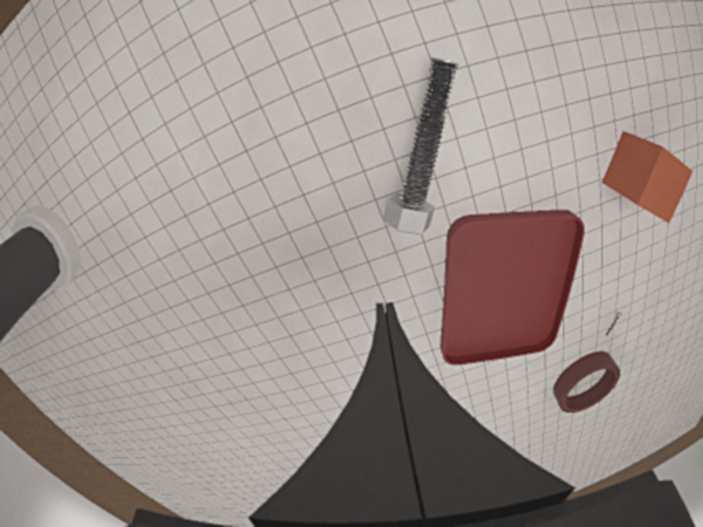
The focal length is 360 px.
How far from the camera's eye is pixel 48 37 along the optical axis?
18.2 centimetres

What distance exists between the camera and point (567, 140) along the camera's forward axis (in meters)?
0.243

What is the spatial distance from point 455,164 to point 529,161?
0.063 metres

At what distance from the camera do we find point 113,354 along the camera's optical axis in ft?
1.170

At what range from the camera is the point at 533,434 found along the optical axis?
0.454 meters

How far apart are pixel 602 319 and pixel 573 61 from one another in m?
0.279

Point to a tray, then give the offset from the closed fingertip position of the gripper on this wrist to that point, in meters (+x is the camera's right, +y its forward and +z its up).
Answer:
[507,283], offset (0.131, 0.188, -0.001)

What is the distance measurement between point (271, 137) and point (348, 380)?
0.256 m

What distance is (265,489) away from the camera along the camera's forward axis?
522 millimetres

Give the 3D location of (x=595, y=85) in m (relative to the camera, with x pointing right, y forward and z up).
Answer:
(0.194, 0.218, 0.141)

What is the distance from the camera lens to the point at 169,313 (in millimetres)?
324

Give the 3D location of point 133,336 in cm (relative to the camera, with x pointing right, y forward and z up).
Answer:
(-23.8, 34.1, -8.0)

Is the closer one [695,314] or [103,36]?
[103,36]

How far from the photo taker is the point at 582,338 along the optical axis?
354 millimetres

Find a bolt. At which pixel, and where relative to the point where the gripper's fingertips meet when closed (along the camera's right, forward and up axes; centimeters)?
(424, 151), offset (3.8, 10.9, 9.1)

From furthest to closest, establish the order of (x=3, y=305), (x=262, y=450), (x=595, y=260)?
(x=262, y=450), (x=595, y=260), (x=3, y=305)

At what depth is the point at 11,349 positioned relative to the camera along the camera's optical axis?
0.365 metres

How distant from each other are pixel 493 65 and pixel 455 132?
5.9cm

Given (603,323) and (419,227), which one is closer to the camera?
(419,227)

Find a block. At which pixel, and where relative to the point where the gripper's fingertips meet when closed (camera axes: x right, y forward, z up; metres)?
[647, 176], offset (0.215, 0.086, 0.084)
